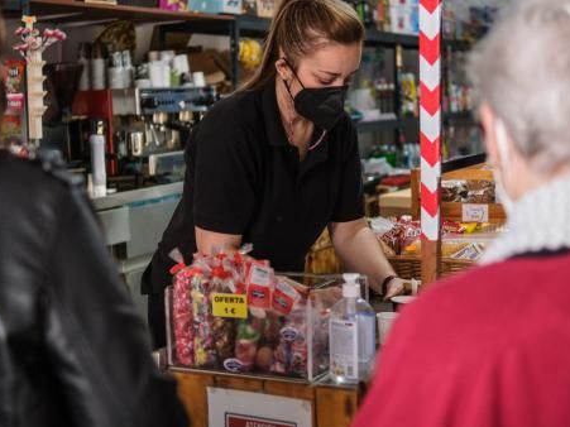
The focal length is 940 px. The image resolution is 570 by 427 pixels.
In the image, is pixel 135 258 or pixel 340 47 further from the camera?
pixel 135 258

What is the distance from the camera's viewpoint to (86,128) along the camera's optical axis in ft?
16.5

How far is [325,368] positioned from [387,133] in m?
7.87

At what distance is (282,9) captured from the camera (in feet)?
8.66

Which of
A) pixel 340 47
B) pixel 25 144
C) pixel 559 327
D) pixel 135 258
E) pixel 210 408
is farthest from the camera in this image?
pixel 135 258

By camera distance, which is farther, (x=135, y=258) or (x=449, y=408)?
(x=135, y=258)

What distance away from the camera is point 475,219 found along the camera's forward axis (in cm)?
328

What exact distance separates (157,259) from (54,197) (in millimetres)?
1580

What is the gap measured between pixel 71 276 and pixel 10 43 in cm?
368

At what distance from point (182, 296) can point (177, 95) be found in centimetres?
325

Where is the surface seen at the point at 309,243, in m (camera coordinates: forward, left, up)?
(2.83, -0.07, -0.09)

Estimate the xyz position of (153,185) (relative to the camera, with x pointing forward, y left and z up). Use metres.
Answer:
(5.24, 0.73, 0.16)

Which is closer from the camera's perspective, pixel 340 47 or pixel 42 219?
pixel 42 219

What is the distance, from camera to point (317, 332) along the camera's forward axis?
6.78ft

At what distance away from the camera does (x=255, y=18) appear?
608 centimetres

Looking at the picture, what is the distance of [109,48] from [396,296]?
3.15 m

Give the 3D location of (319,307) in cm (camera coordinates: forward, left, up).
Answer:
(209, -8, -21)

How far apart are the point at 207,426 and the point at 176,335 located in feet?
0.72

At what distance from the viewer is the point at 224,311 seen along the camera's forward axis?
6.92 ft

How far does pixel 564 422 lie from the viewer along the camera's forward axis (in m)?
1.13

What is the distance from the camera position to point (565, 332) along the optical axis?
1112mm

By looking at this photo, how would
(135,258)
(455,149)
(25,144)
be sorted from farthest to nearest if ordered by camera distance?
(455,149) → (135,258) → (25,144)

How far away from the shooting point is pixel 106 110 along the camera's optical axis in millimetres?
5027
